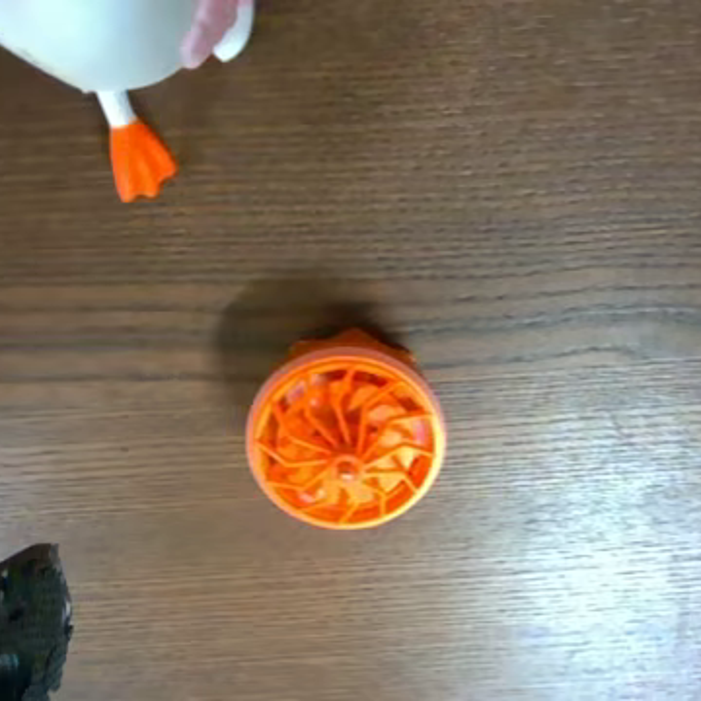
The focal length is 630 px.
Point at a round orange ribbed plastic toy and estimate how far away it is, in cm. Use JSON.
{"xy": [345, 417], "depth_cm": 16.3}
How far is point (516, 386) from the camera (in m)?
0.19
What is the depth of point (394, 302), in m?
0.18
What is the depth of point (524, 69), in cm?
16.2
